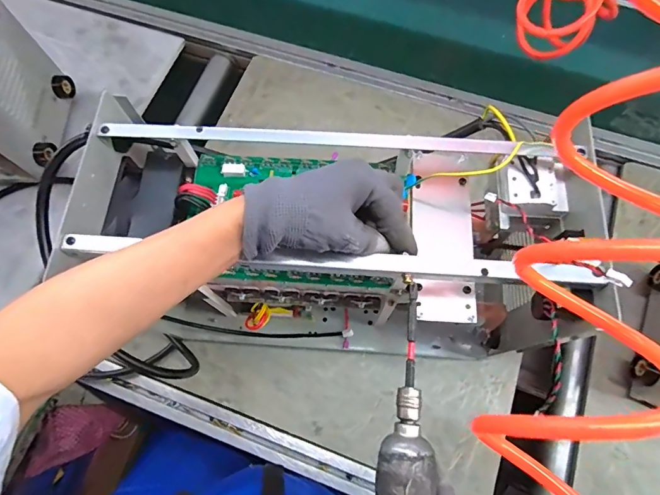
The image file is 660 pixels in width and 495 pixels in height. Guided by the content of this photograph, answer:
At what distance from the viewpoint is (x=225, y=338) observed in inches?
24.32

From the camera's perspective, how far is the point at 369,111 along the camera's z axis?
0.774 meters

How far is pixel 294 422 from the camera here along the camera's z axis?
58.7 centimetres

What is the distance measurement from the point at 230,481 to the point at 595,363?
52.3 cm

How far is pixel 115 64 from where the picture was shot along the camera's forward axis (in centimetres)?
80.0

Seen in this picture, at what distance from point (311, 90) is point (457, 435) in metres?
0.632

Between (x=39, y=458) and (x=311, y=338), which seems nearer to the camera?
(x=311, y=338)

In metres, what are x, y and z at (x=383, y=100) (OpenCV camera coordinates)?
(0.100, -0.275, 0.772)

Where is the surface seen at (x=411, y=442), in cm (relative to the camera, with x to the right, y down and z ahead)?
(5.7, 13.7, 29.1)

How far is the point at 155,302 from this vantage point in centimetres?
29.7

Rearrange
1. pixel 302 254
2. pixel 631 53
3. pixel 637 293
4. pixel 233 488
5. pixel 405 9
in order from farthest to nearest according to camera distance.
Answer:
pixel 405 9 → pixel 631 53 → pixel 637 293 → pixel 233 488 → pixel 302 254

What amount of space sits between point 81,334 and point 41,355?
2.6 centimetres

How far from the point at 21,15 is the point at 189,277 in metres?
0.844

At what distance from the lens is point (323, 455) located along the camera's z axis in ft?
1.866

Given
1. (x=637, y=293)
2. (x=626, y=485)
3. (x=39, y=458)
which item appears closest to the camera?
(x=626, y=485)

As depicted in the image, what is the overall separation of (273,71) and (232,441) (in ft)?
2.100

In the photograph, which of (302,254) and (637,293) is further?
(637,293)

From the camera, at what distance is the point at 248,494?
17.37 inches

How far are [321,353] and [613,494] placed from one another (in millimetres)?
427

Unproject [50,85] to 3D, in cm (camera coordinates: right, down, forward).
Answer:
(-47.3, -27.5, 70.3)

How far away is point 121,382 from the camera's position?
2.017 feet

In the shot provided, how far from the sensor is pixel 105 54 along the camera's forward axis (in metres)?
0.807

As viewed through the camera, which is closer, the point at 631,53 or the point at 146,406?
the point at 146,406
